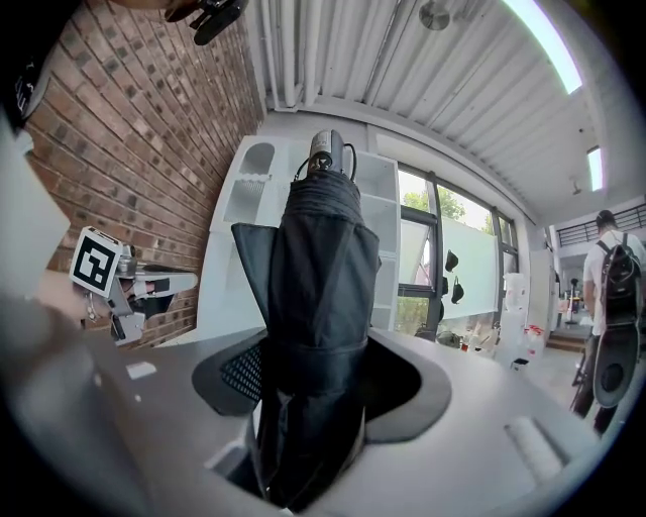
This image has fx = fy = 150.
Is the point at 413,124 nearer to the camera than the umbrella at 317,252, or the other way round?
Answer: the umbrella at 317,252
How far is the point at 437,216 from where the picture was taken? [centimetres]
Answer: about 143.0 cm
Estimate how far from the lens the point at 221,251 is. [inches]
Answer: about 30.6 in
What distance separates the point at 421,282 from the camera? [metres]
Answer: about 1.400 m
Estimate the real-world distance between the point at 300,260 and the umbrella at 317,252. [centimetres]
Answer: about 1.0 cm
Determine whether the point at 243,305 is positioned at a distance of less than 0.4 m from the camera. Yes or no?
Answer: no
